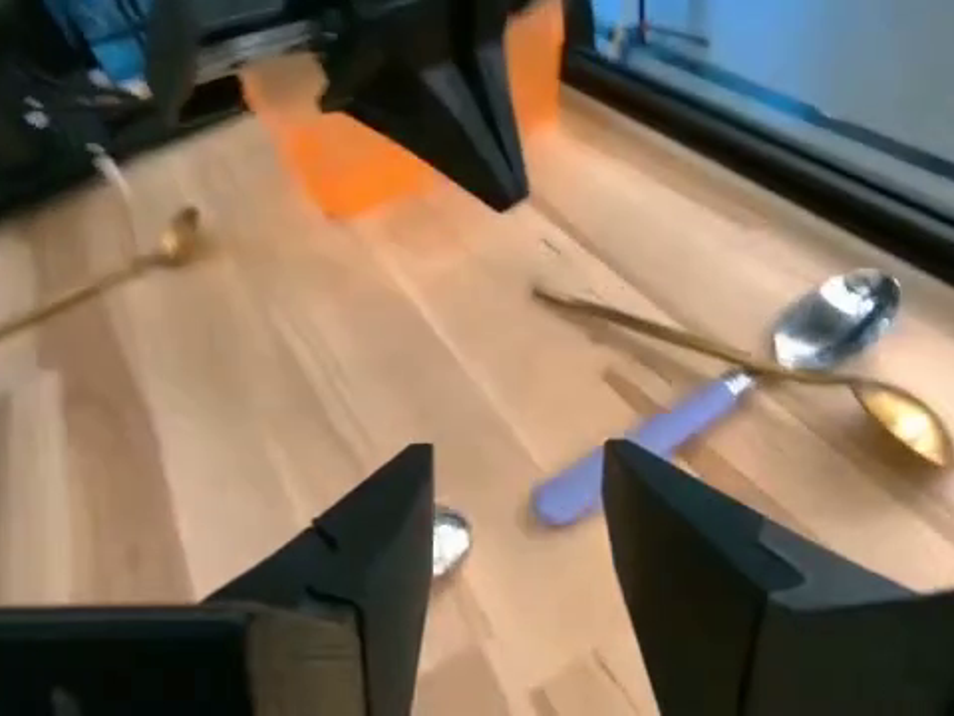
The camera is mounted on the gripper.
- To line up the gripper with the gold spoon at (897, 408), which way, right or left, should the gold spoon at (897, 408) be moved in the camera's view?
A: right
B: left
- B: left
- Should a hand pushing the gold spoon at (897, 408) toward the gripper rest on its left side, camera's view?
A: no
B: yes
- A: no
